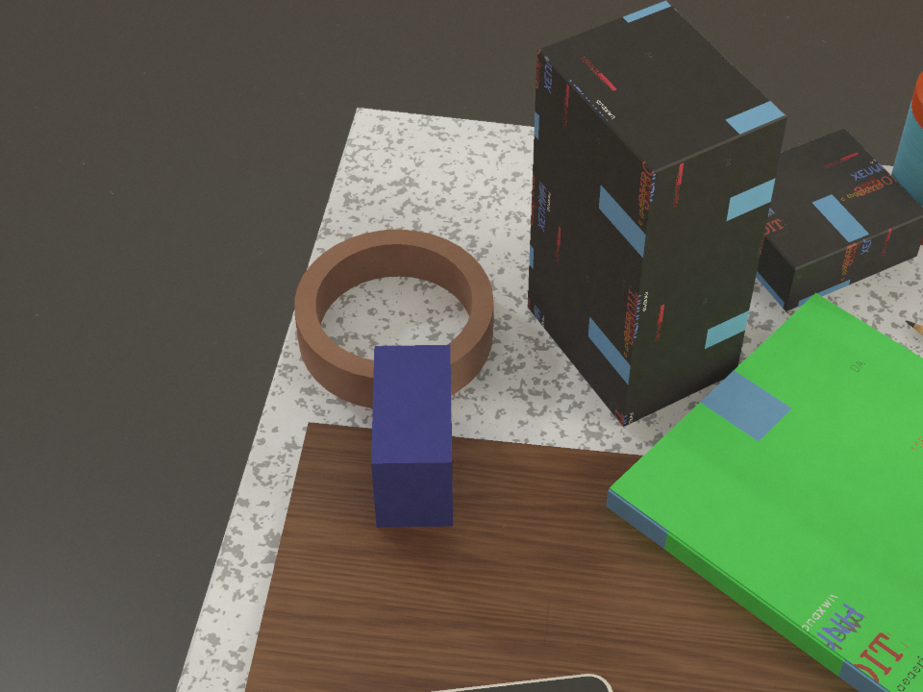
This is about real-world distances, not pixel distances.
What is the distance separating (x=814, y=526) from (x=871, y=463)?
0.045 m

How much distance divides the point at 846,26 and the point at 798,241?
1318 mm

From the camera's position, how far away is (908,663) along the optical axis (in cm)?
66.8

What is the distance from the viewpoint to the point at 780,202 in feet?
2.678

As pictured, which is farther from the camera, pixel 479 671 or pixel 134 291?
pixel 134 291

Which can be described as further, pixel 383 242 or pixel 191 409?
pixel 191 409

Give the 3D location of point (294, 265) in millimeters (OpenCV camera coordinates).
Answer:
(-182, -88, 1775)

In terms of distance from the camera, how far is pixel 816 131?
6.258 ft

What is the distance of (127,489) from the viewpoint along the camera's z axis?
62.43 inches

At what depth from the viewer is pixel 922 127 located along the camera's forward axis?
795 mm

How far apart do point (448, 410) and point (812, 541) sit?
0.552 feet

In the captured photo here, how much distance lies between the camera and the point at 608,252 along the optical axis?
704mm

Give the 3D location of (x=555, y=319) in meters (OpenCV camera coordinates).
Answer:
(0.045, -0.013, 0.788)

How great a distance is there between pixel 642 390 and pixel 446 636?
0.490 ft

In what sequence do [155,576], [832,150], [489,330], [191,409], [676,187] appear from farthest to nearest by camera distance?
[191,409], [155,576], [832,150], [489,330], [676,187]

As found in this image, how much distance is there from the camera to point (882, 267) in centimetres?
82.6

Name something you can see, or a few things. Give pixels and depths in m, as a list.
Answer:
- box (834, 220): 0.808 m
- block (411, 436): 0.700 m

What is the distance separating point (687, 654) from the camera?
687mm
